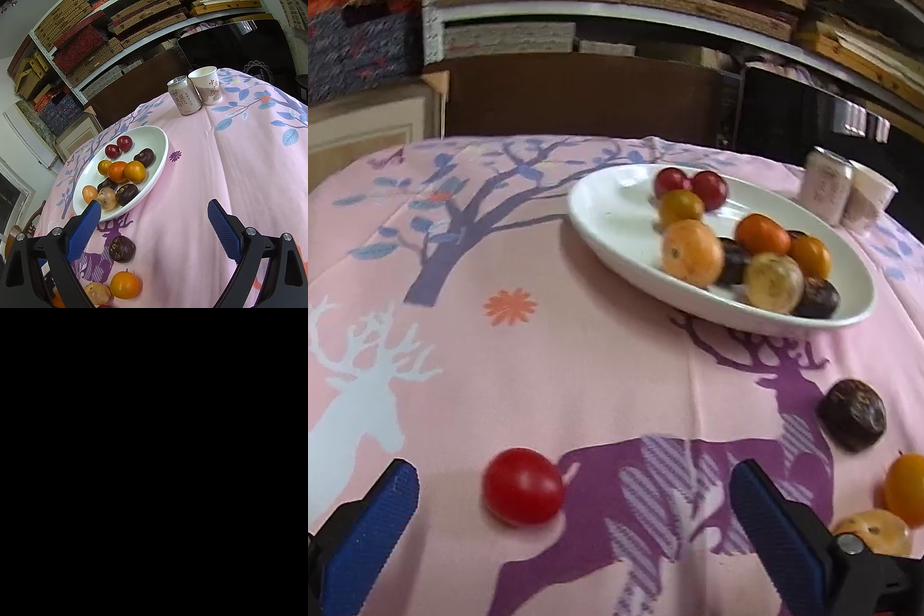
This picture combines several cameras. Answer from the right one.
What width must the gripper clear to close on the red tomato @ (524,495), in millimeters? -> 30
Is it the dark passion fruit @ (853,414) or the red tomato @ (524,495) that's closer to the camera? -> red tomato
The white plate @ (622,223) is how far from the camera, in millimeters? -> 303
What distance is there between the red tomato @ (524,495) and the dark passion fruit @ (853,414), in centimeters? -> 16.7
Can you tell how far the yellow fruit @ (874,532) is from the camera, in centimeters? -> 10.5
